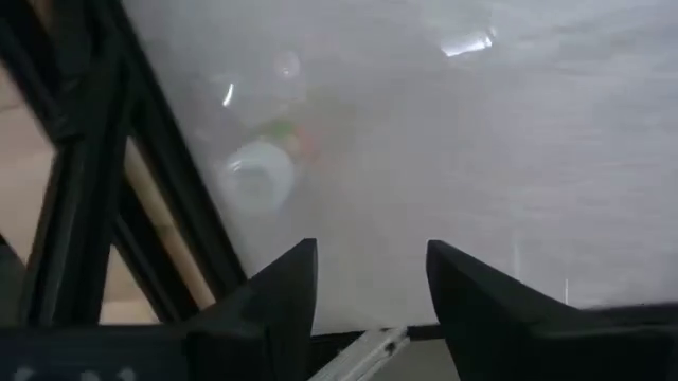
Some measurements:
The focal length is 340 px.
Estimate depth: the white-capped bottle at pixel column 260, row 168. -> It's roughly 8.8 in from the lens.
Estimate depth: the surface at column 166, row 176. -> It's roughly 8.5 in from the lens.
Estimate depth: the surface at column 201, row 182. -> It's roughly 9.2 in from the lens.
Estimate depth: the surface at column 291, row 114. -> It's roughly 8.0 in from the lens.
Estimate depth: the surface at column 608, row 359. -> It's roughly 1.7 in from the lens.
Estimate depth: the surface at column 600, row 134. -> It's roughly 7.2 in from the lens.
